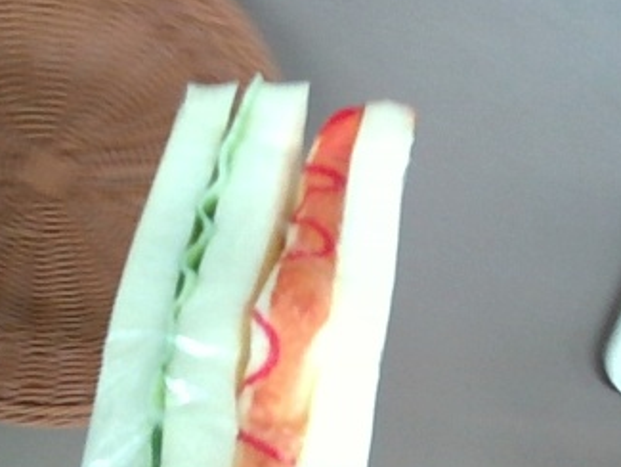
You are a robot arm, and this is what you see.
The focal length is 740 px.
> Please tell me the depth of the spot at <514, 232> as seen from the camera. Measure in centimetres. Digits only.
47.4
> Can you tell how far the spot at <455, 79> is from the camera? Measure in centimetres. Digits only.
44.7
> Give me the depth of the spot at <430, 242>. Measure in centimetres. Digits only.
47.4
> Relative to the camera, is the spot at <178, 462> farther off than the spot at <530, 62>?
No.
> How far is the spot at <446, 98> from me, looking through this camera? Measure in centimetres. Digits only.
45.0
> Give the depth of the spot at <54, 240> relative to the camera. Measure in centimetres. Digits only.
45.7
